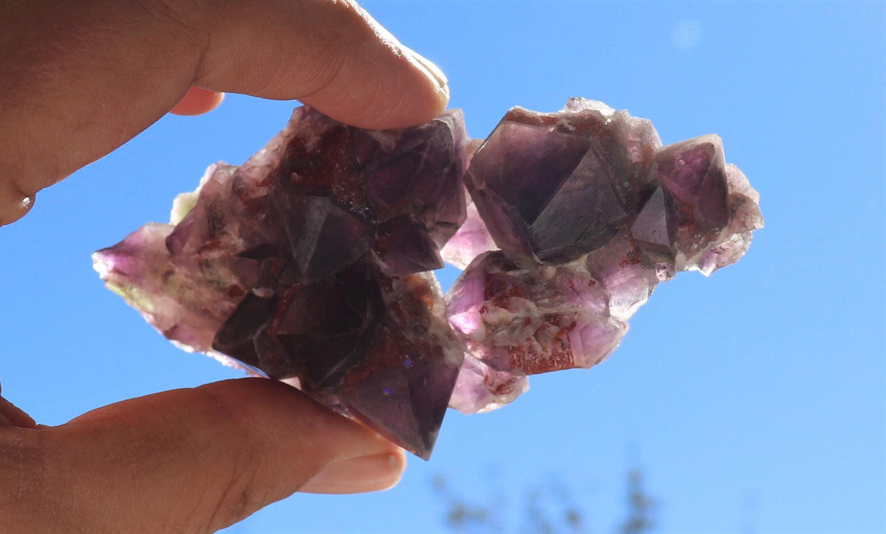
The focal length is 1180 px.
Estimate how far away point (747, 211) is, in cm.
16.5
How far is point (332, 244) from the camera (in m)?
0.162
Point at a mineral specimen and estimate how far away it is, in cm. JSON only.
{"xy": [397, 215], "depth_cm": 16.8}
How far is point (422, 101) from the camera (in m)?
0.166
